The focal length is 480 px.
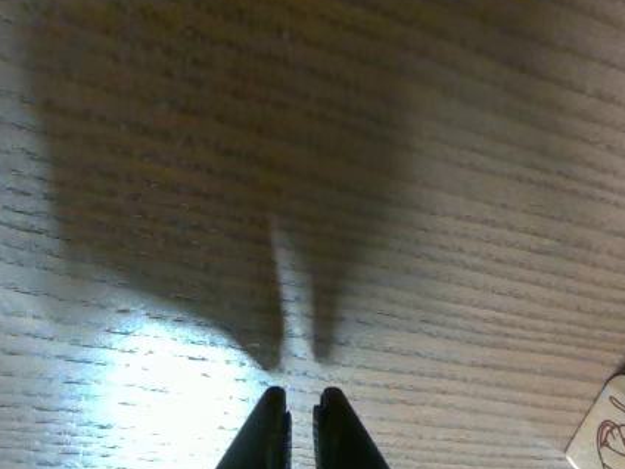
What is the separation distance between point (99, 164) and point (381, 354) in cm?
6.9

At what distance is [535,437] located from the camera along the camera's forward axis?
130 millimetres

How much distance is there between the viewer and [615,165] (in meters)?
0.10

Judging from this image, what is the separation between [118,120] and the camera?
0.08m

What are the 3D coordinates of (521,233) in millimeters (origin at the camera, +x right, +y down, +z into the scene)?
(44, 0, 101)

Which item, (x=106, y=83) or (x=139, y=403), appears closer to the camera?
(x=106, y=83)

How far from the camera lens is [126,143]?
3.04 inches

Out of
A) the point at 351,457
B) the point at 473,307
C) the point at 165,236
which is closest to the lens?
the point at 351,457

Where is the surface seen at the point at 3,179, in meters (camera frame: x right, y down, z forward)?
(-0.050, -0.009, 0.075)

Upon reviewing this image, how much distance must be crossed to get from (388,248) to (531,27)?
46mm

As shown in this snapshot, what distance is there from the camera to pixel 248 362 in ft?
0.33

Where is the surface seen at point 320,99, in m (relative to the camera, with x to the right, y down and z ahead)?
(0.001, -0.023, 0.081)

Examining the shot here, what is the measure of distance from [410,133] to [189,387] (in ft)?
0.22

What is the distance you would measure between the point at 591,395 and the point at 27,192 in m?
0.14

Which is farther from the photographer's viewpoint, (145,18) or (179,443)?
(179,443)

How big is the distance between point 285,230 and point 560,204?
0.06 m

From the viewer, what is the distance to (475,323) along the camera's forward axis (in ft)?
0.36

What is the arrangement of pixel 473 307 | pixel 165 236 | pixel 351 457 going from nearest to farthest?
1. pixel 351 457
2. pixel 165 236
3. pixel 473 307

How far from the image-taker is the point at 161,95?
7.5 cm

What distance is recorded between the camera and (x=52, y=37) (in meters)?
0.07

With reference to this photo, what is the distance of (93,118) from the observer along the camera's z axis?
75 mm

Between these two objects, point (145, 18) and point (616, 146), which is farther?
point (616, 146)
